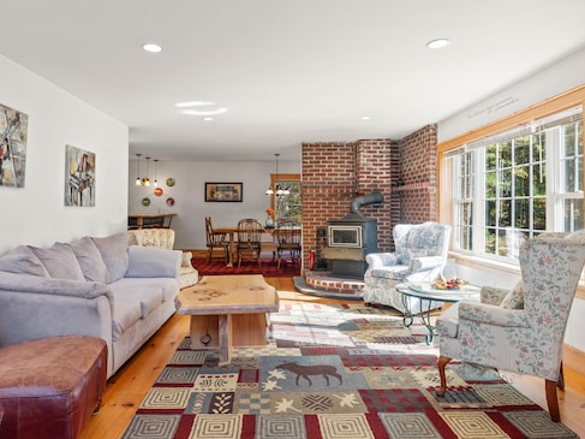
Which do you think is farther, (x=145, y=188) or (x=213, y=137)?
(x=145, y=188)

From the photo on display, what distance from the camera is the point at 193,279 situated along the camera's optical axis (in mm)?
5650

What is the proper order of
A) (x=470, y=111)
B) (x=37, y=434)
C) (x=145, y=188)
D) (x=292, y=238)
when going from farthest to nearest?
(x=145, y=188) > (x=292, y=238) > (x=470, y=111) > (x=37, y=434)

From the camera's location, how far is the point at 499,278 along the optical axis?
155 inches

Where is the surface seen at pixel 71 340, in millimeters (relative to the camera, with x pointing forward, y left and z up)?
(2082, 1222, -670)

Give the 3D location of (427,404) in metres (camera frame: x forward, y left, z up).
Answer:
(2.42, -0.81, -1.12)

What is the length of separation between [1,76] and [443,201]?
4.92m

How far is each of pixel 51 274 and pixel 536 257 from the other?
10.5 feet

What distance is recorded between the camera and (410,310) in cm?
413

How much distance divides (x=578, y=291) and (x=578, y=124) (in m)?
1.28

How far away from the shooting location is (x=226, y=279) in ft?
12.0

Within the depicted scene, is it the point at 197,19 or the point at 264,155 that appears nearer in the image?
the point at 197,19

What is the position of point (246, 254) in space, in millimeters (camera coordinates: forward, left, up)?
(7997, 957, -719)

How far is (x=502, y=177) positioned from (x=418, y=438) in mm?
3055

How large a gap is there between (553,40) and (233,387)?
3227 millimetres

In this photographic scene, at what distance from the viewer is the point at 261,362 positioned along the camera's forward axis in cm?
301

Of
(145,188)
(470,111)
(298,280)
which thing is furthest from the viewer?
(145,188)

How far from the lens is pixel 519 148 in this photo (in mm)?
3913

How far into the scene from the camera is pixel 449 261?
497 centimetres

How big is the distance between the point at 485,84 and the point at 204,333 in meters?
3.40

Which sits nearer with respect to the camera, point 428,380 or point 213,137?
point 428,380

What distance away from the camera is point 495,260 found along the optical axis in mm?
4219

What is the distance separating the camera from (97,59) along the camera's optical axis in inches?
115
